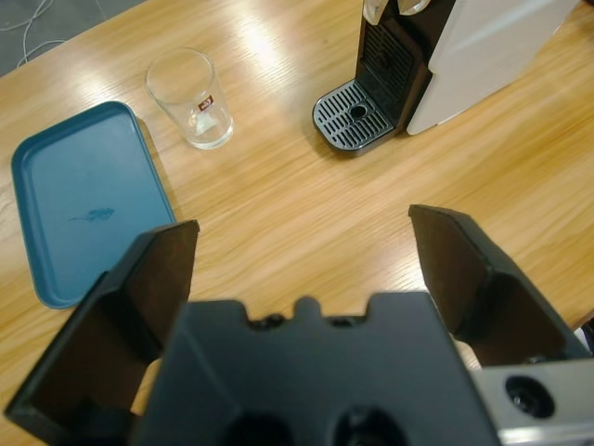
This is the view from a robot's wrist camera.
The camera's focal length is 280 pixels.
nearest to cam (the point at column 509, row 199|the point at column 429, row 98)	point at column 429, row 98
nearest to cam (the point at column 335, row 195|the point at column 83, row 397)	point at column 83, row 397
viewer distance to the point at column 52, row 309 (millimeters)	308
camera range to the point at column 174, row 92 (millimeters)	325
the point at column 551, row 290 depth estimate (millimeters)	294
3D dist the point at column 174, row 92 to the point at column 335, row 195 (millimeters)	226
